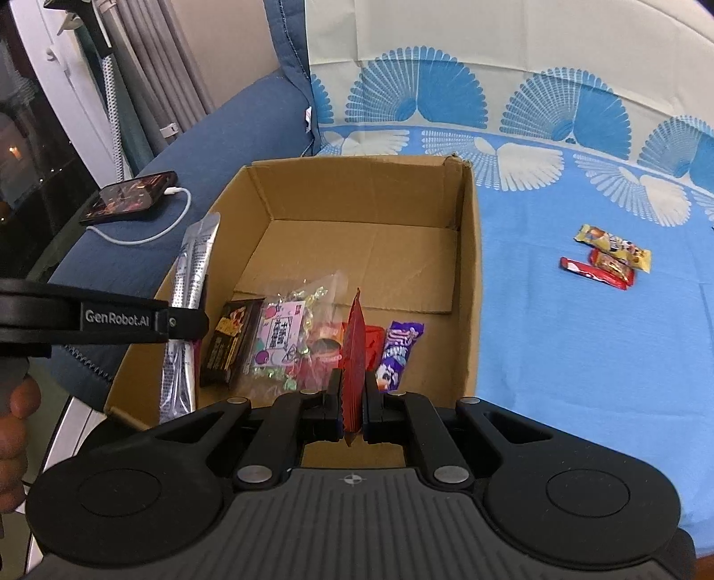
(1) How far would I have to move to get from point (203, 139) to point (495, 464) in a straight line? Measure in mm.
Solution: 543
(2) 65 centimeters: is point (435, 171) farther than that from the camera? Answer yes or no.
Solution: no
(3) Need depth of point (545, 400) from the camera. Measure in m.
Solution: 0.287
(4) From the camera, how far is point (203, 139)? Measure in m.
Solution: 0.441
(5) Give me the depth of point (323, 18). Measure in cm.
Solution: 46.0
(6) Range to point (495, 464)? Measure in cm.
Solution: 6.2
